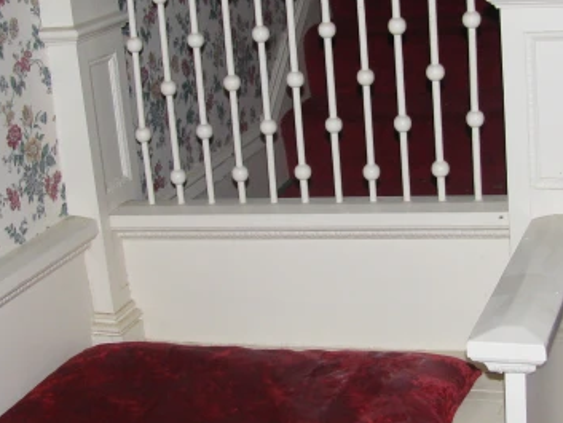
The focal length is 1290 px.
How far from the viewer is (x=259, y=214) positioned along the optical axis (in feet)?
8.66

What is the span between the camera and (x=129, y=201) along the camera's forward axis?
2.82 m

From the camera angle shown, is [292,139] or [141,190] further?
[292,139]

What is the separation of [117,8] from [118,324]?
0.67 m

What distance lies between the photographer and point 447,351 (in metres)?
2.61

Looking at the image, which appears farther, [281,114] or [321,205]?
[281,114]

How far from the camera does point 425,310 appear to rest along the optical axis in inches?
102

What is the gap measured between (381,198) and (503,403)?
0.51 meters

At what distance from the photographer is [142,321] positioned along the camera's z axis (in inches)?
112

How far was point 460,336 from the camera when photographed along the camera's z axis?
259 cm

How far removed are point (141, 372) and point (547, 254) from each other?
817 millimetres

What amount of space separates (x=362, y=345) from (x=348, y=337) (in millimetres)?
34

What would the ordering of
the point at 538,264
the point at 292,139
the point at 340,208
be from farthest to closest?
the point at 292,139 → the point at 340,208 → the point at 538,264

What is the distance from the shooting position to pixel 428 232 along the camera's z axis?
2528mm

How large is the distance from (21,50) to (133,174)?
0.42m

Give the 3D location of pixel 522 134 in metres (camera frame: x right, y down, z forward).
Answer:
(0.43, -0.14, 2.33)

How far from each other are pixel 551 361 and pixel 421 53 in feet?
5.59

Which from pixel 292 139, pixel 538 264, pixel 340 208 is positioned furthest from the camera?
pixel 292 139

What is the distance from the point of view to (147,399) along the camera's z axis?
2386 millimetres

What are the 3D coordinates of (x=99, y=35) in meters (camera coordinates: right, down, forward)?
(-0.38, -0.36, 2.71)

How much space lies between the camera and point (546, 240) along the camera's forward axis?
7.42 ft

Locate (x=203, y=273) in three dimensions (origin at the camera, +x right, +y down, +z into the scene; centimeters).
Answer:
(-17, 13, 275)
